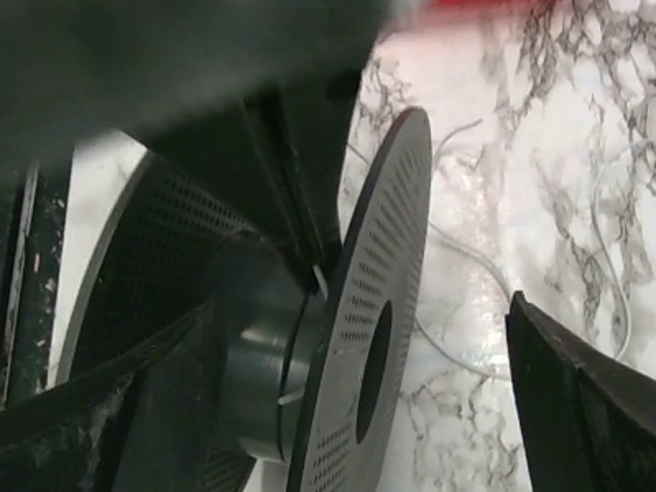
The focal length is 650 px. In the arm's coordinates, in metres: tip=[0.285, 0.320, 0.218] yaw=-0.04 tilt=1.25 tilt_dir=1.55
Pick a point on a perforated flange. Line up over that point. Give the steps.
Perforated flange: pixel (357, 349)
Where the gripper would land: (403, 413)
Offset right in the picture ≈ -0.007 m
Offset up in the picture ≈ 0.001 m
Picture right, in the arm's axes = (cos(yaw), sin(yaw)) = (cos(-0.04), sin(-0.04)) = (0.999, -0.040)
Picture up, in the arm's axes = (-sin(yaw), cos(yaw)) = (0.040, 0.999)
Move = offset right × picture right + offset up × picture up = -0.007 × (0.999, -0.040) + 0.001 × (0.040, 0.999) = (-0.007, 0.001) m
Goal = tip + move = (0.285, 0.320) + (-0.007, 0.001) = (0.278, 0.321) m
Distance to move = √((-0.007)² + 0.001²) = 0.007 m
Lined up before moving (within 0.02 m)? 0.007 < 0.02, so yes
